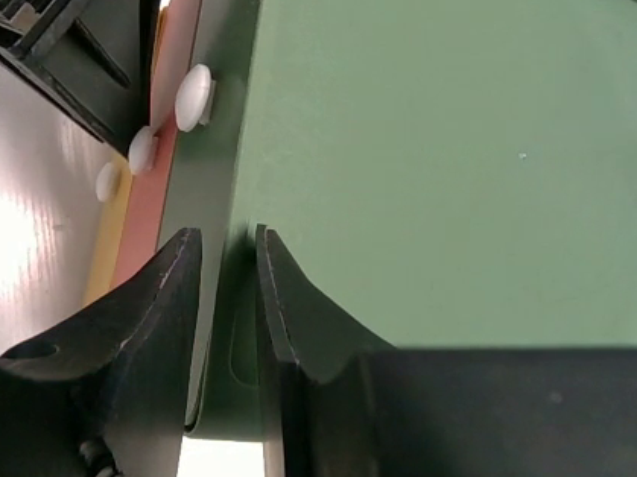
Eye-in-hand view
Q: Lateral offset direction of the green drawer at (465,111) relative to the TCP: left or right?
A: right
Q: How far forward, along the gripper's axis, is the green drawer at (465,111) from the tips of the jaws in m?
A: 0.054
